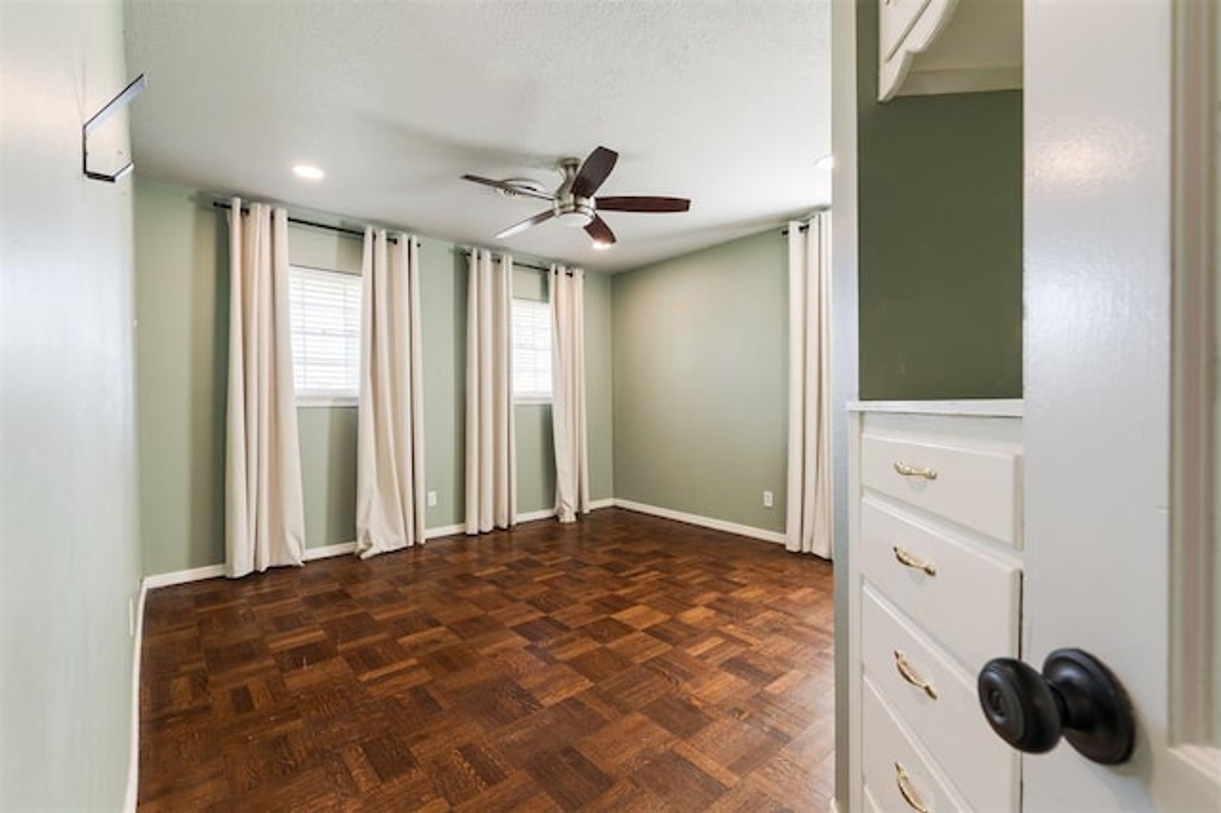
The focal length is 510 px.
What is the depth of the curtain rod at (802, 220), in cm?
366.8
